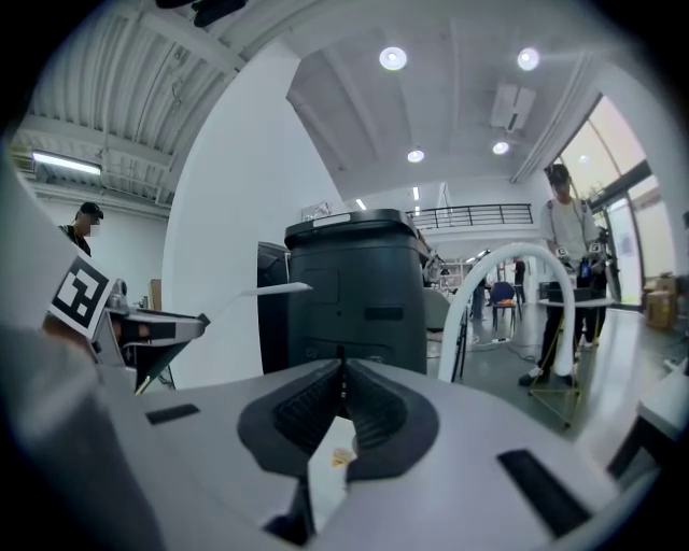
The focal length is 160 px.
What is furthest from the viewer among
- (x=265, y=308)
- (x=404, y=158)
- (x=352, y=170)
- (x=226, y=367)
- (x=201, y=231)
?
(x=352, y=170)

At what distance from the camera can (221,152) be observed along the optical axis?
323 mm

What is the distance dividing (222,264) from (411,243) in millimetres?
567

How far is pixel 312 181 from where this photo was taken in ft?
7.009

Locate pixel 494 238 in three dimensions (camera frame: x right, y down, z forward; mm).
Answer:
(4697, -1250, 3999)

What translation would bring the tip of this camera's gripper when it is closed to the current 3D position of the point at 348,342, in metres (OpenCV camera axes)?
(0.015, 0.160, 0.405)

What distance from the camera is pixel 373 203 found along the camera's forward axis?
5.790m

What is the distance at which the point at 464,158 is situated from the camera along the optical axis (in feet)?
12.595

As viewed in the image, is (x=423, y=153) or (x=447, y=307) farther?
(x=423, y=153)

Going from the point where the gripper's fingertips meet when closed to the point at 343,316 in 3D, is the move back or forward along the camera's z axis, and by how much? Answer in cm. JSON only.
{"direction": "forward", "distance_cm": 41.5}

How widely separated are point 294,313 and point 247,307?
20.8 centimetres

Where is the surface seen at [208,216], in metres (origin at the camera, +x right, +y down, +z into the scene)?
(-0.343, -0.153, 0.321)

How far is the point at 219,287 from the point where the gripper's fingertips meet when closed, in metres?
0.402

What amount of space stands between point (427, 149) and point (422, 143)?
10.33 inches

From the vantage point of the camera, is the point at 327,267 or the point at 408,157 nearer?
the point at 327,267

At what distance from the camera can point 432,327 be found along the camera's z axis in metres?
0.958

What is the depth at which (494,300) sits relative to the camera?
2.243m

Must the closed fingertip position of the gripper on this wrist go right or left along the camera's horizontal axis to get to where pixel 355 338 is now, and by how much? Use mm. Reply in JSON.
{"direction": "right", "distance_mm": 39}

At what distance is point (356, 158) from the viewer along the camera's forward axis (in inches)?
186.22

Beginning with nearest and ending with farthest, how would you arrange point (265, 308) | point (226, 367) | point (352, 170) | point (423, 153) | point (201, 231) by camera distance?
point (201, 231), point (226, 367), point (265, 308), point (423, 153), point (352, 170)

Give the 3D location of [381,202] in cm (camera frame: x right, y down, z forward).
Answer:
(133.1, -278.7, 564.5)

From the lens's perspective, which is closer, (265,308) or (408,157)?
(265,308)

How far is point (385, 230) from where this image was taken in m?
0.504

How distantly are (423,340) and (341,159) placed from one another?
238.60 inches

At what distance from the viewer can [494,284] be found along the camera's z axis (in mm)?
2306

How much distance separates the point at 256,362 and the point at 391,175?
20.116ft

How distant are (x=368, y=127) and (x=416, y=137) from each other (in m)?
1.410
